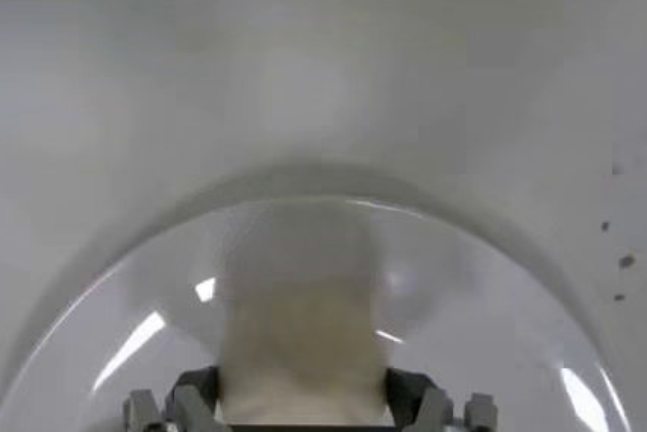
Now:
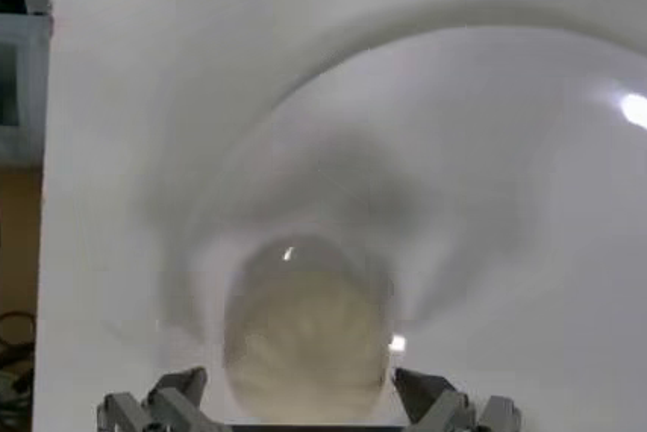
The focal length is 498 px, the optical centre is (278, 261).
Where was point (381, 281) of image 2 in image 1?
out of view
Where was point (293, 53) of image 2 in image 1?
[103, 230]
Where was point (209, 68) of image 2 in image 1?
[21, 253]
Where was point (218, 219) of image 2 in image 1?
[33, 409]
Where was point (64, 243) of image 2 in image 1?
out of view
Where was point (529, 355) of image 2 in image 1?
out of view
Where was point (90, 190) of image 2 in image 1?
out of view
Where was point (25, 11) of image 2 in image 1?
out of view
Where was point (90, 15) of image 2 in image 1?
out of view
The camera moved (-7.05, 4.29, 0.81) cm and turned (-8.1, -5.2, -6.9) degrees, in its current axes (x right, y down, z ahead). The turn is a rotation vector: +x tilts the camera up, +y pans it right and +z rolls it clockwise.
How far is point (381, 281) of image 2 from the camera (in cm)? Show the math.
In image 1: out of view, so can't triangulate
Estimated depth ≈ 25.4 cm
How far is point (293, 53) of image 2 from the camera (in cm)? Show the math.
In image 1: (103, 230)
Lens distortion: small
Corrected for the turn = (103, 230) rotated by (8.1, 5.2, 6.9) degrees = (158, 142)
Parallax in x = 158 - 293 = -135 px
Pixels from centre = 158 - 278 = -120 px
Depth = (focal length * move right - pixels from centre * move ahead) / parallax = (498 * (-7.05) - (-120) * 0.81) / (-135) = (-3510.9 - (-97.2)) / (-135) = -3413.7 / (-135) = 25.3 cm
